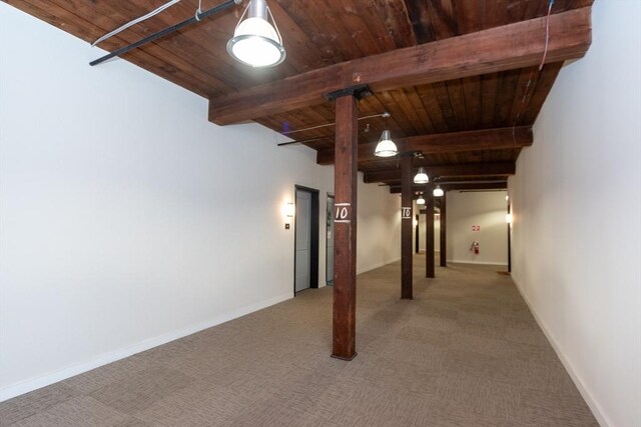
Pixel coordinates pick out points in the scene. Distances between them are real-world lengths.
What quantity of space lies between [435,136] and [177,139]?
4.13m

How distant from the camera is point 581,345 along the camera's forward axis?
270 cm

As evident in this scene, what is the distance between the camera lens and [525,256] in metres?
6.20

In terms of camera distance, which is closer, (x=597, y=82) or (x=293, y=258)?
(x=597, y=82)

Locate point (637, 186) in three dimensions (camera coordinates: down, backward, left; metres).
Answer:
(-0.14, -1.71, -1.69)

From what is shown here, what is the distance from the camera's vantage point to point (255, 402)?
2486mm

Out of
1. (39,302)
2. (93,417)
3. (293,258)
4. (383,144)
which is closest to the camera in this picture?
(93,417)

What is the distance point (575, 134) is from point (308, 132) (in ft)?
12.3

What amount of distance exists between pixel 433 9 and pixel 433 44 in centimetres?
44

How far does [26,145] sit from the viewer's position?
260 centimetres

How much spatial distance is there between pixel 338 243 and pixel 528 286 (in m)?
4.41

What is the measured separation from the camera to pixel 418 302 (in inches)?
229

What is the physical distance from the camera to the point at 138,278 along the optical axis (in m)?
3.42

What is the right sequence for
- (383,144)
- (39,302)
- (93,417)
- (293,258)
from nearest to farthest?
1. (93,417)
2. (39,302)
3. (383,144)
4. (293,258)

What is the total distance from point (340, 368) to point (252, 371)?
824 millimetres

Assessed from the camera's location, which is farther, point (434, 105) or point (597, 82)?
point (434, 105)

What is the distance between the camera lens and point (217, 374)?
2.94 metres

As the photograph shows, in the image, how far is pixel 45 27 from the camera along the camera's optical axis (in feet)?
9.02

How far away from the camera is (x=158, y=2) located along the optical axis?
2430mm

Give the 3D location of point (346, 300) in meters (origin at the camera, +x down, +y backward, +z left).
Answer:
(0.89, -3.27, -0.26)

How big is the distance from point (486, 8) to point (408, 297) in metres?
4.83

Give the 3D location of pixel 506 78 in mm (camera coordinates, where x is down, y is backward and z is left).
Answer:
(-1499, -3553, -2060)

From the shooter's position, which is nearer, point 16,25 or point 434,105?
point 16,25
